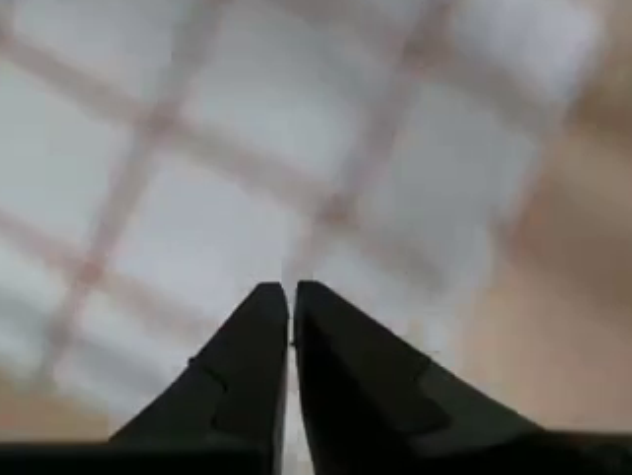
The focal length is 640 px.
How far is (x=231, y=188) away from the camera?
0.612 ft

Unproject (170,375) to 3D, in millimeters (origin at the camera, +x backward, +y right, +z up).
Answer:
(-202, -47, -44)

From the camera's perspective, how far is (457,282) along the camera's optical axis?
7.73 inches

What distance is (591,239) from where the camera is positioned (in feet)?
0.64

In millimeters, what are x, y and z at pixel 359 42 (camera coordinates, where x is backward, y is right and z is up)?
(-177, 12, 54)

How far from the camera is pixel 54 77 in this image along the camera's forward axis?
17.6cm

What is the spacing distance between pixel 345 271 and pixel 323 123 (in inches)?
1.75

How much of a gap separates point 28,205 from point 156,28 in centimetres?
6.7

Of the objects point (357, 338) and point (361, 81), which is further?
point (361, 81)

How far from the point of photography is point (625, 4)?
17.7 centimetres

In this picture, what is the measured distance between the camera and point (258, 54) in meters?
0.18

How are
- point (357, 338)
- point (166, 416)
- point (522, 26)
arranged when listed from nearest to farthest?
1. point (166, 416)
2. point (357, 338)
3. point (522, 26)

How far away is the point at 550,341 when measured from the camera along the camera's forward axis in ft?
0.66

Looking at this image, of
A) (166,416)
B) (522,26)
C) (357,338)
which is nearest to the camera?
(166,416)

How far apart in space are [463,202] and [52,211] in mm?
122

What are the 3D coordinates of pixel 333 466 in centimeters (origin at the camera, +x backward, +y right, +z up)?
(-8.4, 0.2, -2.9)

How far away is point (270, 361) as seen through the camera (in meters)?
0.07

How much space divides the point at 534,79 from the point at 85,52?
0.412ft

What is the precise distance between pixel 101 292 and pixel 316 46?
3.88 inches

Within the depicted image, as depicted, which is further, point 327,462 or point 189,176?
point 189,176

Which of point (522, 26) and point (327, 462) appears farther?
point (522, 26)

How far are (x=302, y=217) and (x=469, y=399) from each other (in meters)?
0.12

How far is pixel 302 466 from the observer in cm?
21.1
